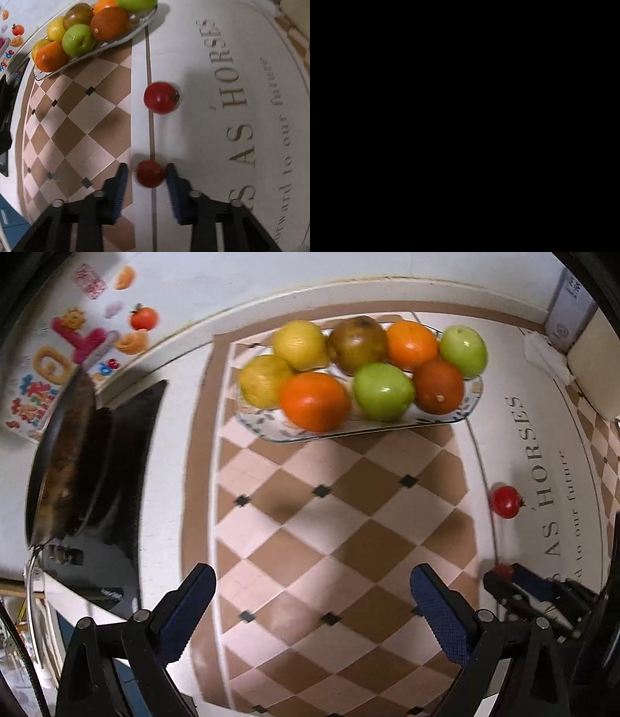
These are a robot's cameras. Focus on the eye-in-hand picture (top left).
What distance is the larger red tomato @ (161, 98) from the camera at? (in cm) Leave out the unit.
12.2
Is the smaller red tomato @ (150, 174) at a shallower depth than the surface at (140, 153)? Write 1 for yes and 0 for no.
1
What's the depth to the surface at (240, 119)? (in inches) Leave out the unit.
4.8
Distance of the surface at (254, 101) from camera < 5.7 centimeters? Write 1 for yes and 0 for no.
0
